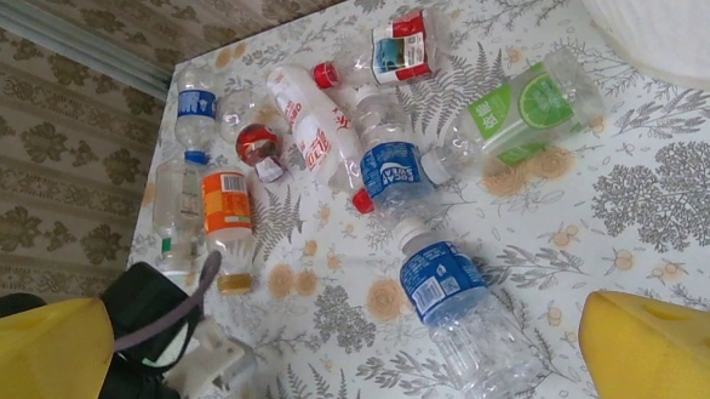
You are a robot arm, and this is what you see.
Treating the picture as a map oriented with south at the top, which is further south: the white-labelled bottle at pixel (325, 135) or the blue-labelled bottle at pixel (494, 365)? the white-labelled bottle
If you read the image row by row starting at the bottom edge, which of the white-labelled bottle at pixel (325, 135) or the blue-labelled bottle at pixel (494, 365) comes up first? the blue-labelled bottle
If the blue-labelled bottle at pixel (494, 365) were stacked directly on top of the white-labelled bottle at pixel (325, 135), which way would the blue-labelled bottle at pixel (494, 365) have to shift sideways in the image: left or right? left
